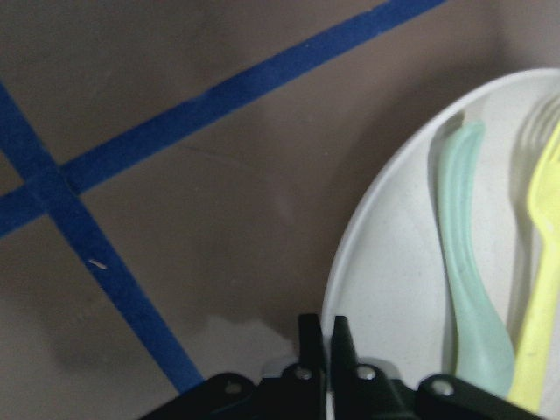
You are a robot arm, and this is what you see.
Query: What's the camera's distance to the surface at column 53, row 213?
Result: 13.6 cm
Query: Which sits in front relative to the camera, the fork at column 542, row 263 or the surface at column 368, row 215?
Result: the surface at column 368, row 215
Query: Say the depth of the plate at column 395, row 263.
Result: 18.1 cm
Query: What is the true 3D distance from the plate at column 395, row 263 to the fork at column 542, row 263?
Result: 8.7 cm
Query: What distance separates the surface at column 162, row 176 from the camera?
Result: 14.4 cm
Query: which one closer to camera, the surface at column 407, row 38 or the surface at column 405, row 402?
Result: the surface at column 405, row 402
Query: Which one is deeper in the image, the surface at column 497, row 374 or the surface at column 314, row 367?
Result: the surface at column 497, row 374
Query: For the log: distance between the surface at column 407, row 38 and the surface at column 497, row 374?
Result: 16.9 cm
